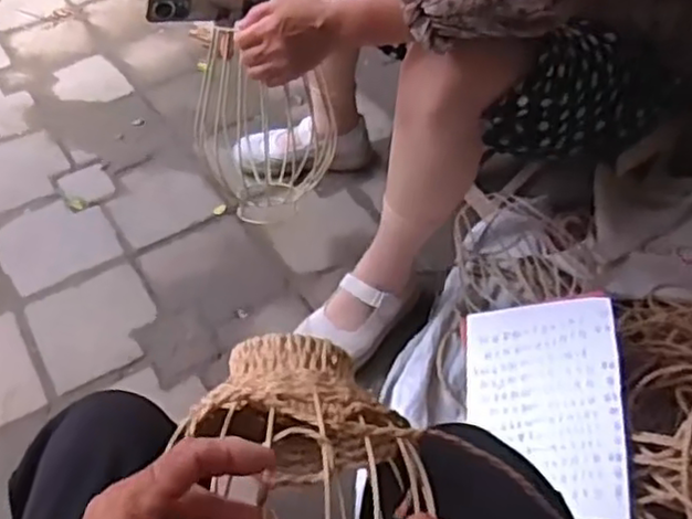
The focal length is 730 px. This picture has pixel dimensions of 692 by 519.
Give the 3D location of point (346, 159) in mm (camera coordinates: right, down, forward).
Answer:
(-4, -190, 1390)

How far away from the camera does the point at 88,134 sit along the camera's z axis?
1436 mm

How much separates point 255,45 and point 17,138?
841 mm

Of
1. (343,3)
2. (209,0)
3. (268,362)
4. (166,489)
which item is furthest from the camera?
(209,0)

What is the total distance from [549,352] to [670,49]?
0.43 metres

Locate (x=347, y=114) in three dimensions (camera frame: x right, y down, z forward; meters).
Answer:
(-0.001, -0.263, 1.328)

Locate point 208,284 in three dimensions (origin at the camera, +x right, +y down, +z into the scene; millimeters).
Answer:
(-231, 41, 1206)

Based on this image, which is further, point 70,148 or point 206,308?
point 70,148

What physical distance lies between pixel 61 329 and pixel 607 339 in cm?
76.8

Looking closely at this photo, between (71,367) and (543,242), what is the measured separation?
30.18 inches

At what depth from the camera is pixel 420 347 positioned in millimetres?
1092

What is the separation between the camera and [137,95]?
5.046 feet

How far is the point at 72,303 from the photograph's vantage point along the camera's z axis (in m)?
1.15

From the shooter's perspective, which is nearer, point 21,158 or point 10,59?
point 21,158

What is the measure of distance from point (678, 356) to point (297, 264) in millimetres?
545

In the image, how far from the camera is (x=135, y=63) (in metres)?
1.62

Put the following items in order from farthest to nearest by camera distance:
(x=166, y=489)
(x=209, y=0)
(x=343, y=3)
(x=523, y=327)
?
(x=523, y=327)
(x=209, y=0)
(x=343, y=3)
(x=166, y=489)

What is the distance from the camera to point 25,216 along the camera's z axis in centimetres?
127.0

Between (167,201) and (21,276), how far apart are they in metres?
0.29

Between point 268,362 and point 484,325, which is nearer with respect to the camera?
point 268,362

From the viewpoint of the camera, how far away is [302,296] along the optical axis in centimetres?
118.6

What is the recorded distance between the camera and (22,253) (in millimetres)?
1218

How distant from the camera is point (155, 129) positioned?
1460mm
